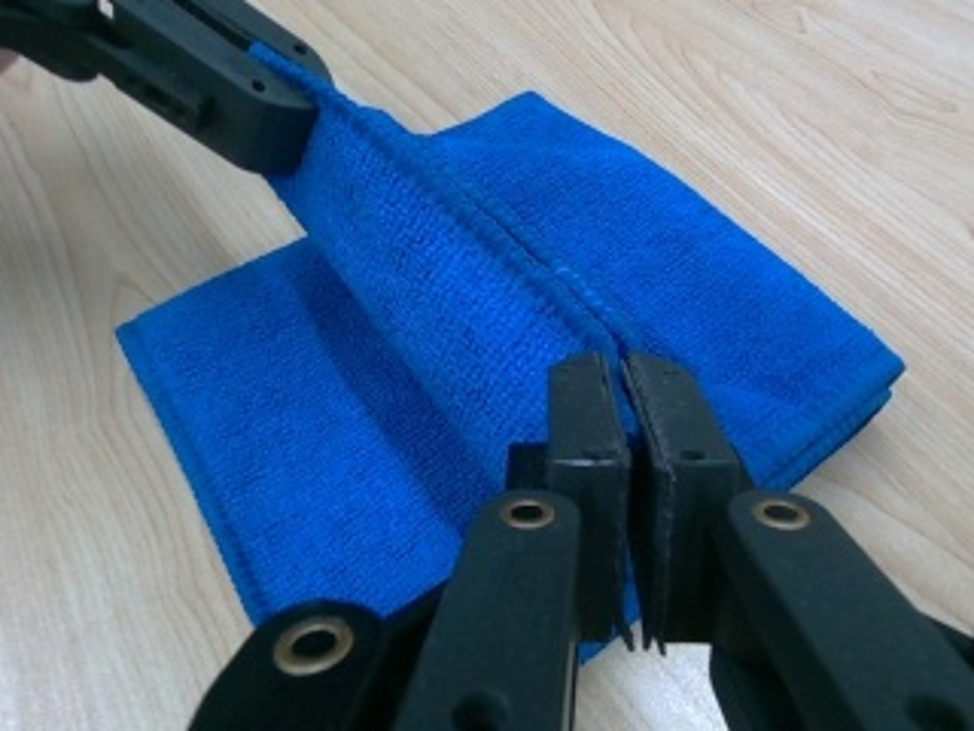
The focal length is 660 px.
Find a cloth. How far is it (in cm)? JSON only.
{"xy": [369, 412], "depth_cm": 17.2}
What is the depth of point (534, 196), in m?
0.21
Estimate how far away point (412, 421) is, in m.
0.17
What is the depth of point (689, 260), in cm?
19.0
